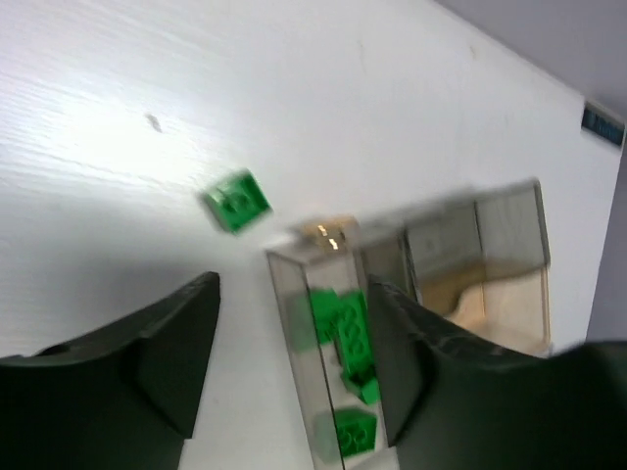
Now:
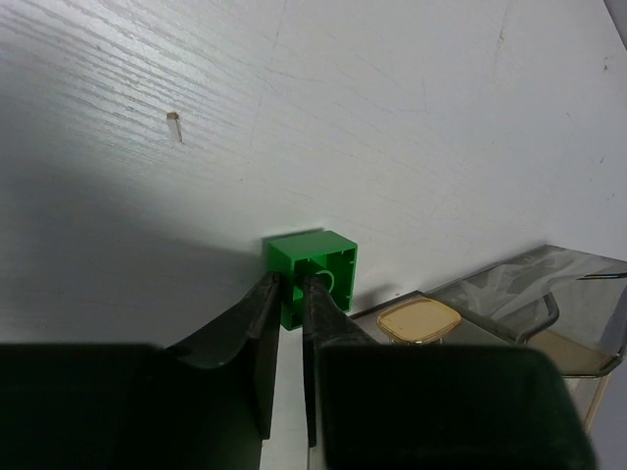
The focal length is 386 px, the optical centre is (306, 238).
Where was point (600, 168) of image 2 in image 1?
[507, 124]
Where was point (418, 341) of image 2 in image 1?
[323, 231]
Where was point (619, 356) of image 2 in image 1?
[545, 262]
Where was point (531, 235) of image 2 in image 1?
[452, 181]
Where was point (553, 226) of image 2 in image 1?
[474, 174]
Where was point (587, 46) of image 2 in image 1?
[445, 38]
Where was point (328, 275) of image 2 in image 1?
[252, 194]
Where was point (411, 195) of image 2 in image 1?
[319, 152]
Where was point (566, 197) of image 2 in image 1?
[478, 149]
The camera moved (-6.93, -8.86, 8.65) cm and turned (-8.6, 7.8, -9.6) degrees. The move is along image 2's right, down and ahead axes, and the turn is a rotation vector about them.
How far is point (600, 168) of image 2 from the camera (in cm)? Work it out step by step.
Match in image 1: (507, 124)
Lens distortion: small
With the camera's turn undone = (507, 124) rotated by (8.6, -7.8, 9.6) degrees = (473, 99)
Disparity in x = 473 - 600 = -127 px
Pixels from centre = 473 - 306 = 167 px
Depth = (focal length · move right - pixels from centre · move ahead) / disparity = (386 · (-6.93) - 167 · 8.65) / (-127) = (-2674.98 - 1444.55) / (-127) = -4119.53 / (-127) = 32.4 cm
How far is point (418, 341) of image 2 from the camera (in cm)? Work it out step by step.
Match in image 1: (323, 231)
Lens distortion: small
With the camera's turn undone = (323, 231) rotated by (8.6, -7.8, 9.6) degrees = (276, 171)
Disparity in y = 171 - 341 = -170 px
Pixels from centre = 171 - 238 = -67 px
Depth = (focal length · move down - pixels from centre · move ahead) / disparity = (386 · (-8.86) - (-67) · 8.65) / (-170) = (-3419.96 - (-579.55)) / (-170) = -2840.41 / (-170) = 16.7 cm
